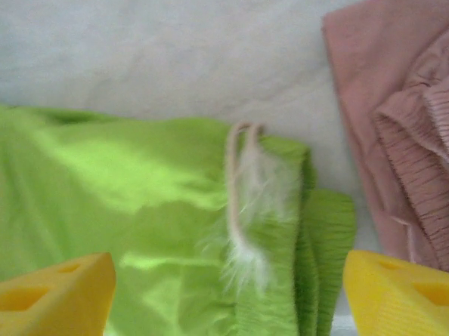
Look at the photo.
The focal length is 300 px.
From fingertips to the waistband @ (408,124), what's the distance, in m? Roughly 0.177 m.
